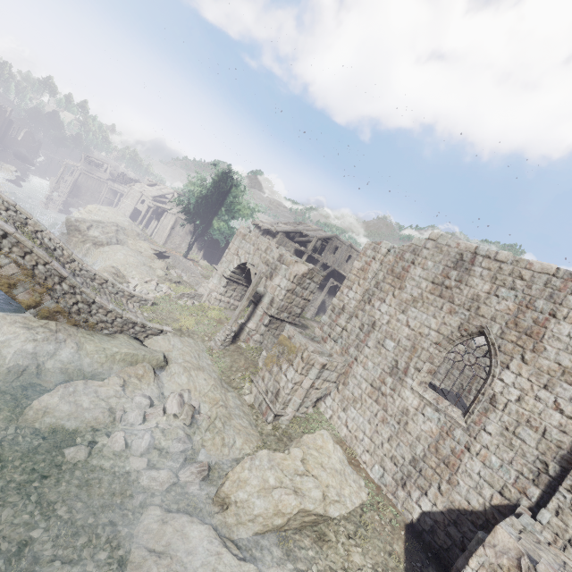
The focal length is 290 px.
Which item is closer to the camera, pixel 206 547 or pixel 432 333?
pixel 206 547

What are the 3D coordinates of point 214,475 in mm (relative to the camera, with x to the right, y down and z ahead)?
(-2244, 5997, 9031)

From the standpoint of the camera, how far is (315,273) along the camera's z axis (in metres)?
17.8

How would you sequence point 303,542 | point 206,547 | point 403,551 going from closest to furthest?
point 206,547
point 303,542
point 403,551

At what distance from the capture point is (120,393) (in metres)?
10.2

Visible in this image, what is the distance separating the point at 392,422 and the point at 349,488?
3564 mm

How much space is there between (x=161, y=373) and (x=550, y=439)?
45.2 ft

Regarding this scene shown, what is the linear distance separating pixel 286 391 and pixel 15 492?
8120mm

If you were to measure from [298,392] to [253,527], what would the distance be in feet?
16.8

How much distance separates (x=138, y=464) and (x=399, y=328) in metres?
10.5

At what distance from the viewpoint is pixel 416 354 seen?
11344 mm

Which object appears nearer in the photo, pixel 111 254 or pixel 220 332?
pixel 220 332

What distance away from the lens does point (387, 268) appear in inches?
528

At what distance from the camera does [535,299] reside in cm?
932

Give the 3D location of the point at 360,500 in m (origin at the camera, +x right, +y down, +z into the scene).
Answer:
(2.17, 6.25, 8.32)

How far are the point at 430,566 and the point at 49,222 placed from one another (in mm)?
43367

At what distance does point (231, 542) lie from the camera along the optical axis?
7133 millimetres

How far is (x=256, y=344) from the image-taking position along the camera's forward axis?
674 inches

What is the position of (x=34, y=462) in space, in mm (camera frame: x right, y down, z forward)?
(-6584, 4619, 7484)

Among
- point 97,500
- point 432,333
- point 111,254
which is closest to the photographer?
point 97,500

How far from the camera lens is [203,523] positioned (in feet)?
23.8

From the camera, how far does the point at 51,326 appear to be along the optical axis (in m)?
11.3

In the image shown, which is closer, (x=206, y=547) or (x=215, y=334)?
(x=206, y=547)
